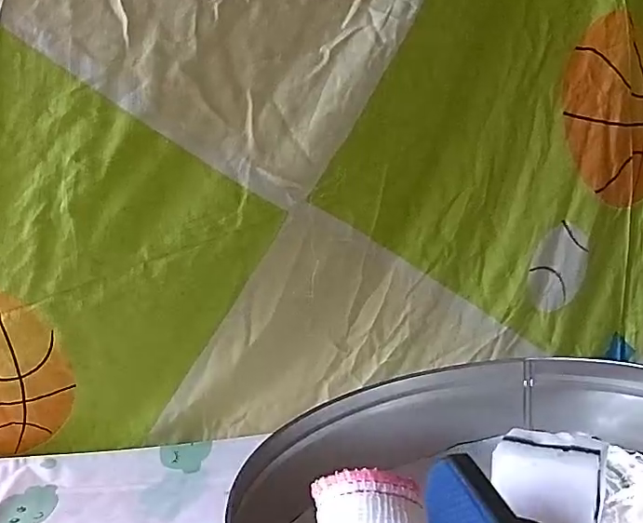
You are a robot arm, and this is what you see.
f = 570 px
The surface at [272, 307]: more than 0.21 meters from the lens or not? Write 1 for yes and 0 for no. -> 1
